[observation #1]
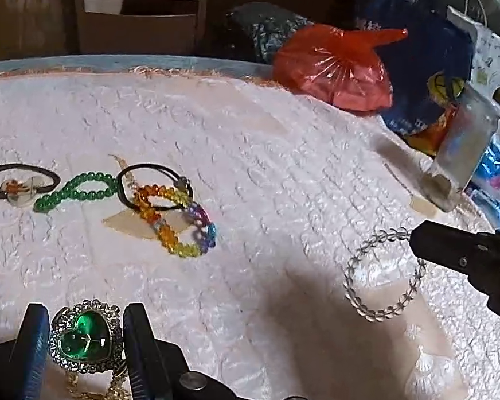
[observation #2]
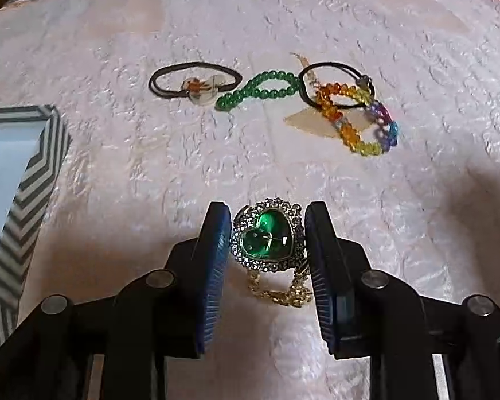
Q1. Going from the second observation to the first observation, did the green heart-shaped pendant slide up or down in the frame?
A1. down

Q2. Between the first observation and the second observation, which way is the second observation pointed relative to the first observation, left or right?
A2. left

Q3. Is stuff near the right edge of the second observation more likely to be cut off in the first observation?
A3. no

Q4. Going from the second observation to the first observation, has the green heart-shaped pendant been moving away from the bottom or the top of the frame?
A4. the top

